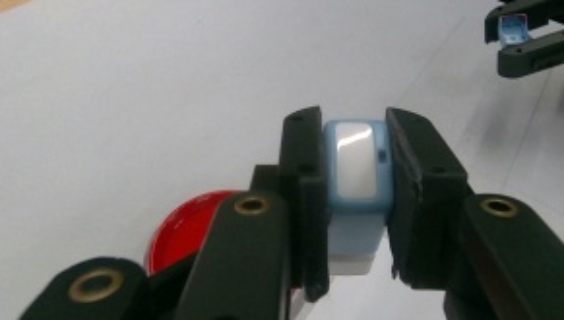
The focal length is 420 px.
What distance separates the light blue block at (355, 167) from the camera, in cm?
10 cm, roughly.

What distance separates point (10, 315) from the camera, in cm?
20 cm, roughly.

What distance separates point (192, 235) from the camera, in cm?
22 cm, roughly.

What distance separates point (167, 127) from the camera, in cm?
28 cm, roughly.

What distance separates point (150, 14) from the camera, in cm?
36 cm, roughly.

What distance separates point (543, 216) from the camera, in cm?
25 cm, roughly.

